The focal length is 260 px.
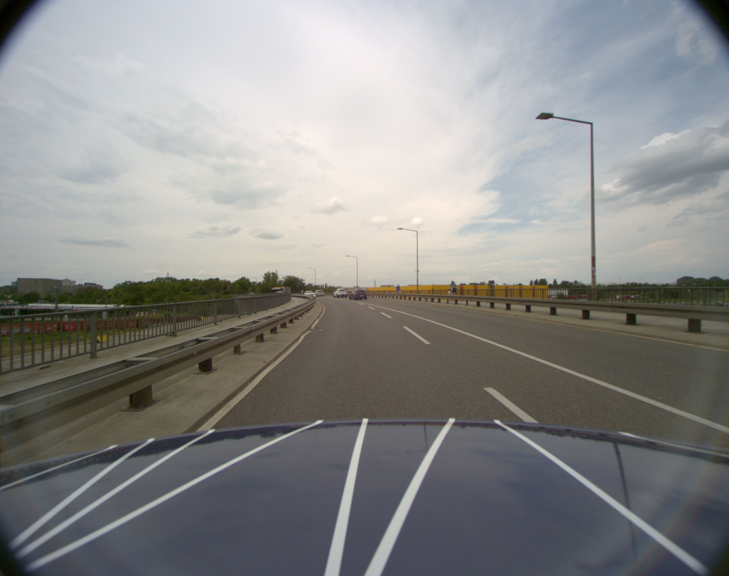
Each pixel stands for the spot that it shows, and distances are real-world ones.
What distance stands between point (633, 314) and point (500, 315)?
16.7 feet

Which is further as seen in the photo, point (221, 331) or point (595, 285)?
point (595, 285)

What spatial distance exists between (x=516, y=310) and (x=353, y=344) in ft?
32.7

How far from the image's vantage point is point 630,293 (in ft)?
31.8

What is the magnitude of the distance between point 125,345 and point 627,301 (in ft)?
55.6

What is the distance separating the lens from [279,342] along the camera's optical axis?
7.88 meters

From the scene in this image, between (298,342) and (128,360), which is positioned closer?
(128,360)

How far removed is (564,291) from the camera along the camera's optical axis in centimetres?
1253

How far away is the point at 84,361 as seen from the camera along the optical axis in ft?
16.7

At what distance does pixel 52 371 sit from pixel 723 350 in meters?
12.8

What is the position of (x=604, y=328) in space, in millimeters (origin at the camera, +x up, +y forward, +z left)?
(-1144, 7899, -7353)

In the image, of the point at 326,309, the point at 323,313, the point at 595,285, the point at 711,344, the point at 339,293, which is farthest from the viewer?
the point at 339,293

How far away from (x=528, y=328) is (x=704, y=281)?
62371 millimetres

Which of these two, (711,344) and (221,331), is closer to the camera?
(711,344)

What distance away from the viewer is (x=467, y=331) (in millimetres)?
8757

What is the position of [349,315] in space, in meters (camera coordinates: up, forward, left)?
(-1.52, 15.85, 1.03)

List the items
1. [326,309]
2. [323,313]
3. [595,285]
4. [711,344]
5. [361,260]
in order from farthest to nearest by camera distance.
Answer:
1. [361,260]
2. [326,309]
3. [323,313]
4. [595,285]
5. [711,344]

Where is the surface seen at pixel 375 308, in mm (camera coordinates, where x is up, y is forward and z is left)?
(-1376, 20155, -749)

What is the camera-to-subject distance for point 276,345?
7458 millimetres

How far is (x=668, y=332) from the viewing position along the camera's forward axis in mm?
6911

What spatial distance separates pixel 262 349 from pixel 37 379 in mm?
3810

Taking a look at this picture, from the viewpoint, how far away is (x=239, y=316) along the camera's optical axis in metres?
12.2

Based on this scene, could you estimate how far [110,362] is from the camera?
5.53 m
